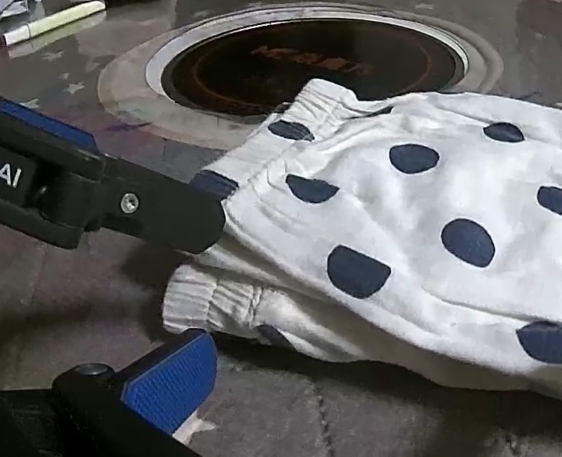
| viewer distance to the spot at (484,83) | 38.6 centimeters |
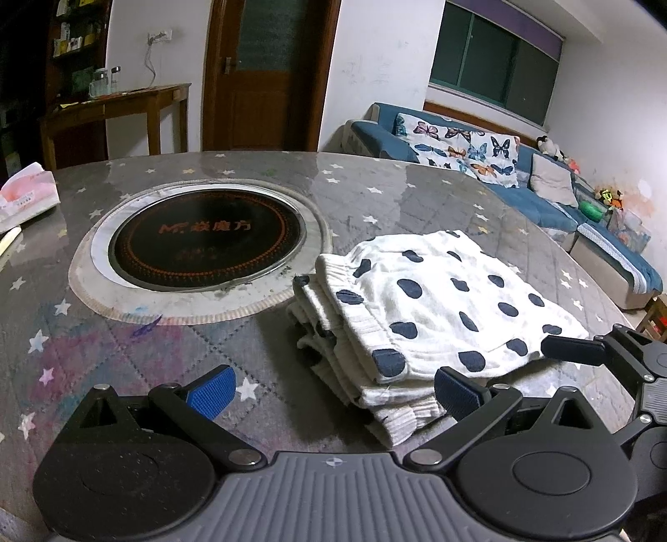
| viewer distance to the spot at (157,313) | 22.0 centimeters |
